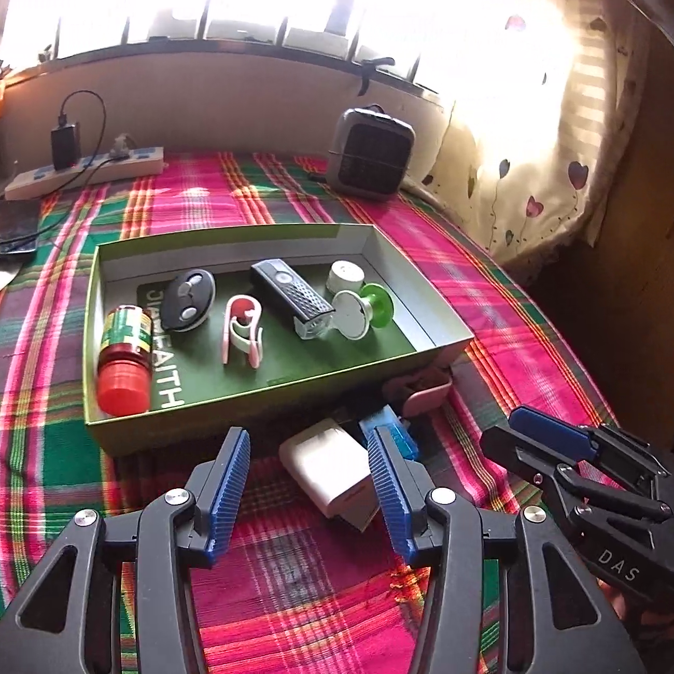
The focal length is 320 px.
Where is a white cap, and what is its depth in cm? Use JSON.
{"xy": [345, 275], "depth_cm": 24.0}
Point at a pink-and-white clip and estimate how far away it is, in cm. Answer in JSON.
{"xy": [241, 332], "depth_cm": 18.6}
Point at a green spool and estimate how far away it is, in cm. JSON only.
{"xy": [370, 308], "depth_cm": 20.0}
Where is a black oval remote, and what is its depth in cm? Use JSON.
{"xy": [189, 299], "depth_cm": 18.5}
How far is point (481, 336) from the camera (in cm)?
26.9
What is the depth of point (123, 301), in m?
0.197
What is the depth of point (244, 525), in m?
0.130
